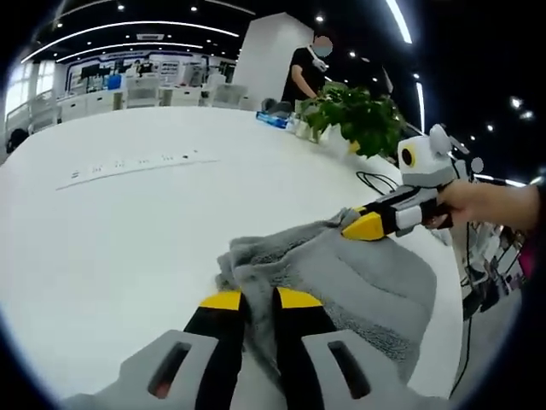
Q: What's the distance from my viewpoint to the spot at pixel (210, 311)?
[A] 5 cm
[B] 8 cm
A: [B] 8 cm
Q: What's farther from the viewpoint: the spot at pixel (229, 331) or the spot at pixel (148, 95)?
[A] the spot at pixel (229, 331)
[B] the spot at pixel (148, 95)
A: [B] the spot at pixel (148, 95)
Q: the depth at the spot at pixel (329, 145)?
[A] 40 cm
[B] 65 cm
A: [B] 65 cm
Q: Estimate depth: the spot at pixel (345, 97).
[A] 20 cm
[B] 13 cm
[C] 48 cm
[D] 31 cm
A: [C] 48 cm
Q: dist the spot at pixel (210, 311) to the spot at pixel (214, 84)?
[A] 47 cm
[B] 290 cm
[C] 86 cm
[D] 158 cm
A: [B] 290 cm
